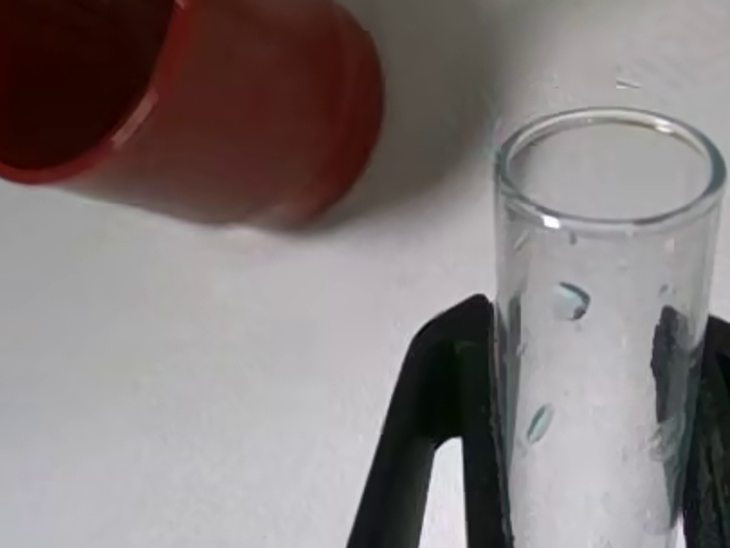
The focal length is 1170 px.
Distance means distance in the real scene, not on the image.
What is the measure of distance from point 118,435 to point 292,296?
79 mm

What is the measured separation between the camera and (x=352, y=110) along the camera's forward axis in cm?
32.2

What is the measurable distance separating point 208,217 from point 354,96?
0.169 ft

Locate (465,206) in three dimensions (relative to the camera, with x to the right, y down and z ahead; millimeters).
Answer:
(29, -18, 323)

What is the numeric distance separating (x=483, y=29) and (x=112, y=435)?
0.571 feet

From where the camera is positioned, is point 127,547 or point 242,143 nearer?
point 242,143

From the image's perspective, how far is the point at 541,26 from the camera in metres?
0.320

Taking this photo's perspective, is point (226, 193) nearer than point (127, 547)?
Yes

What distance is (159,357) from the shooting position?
1.233 feet

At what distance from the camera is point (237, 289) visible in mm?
363

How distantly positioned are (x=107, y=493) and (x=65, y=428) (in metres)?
0.029

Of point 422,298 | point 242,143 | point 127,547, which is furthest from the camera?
point 127,547

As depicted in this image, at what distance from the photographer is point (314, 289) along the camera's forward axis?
0.347 m

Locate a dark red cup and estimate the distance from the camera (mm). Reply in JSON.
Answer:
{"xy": [197, 87], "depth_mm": 266}

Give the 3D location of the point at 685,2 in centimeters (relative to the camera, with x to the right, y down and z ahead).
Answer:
(8.3, -6.9, 29.8)

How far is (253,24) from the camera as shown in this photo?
0.282 metres

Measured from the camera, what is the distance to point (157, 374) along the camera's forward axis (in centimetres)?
37.6

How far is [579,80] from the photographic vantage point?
1.018ft
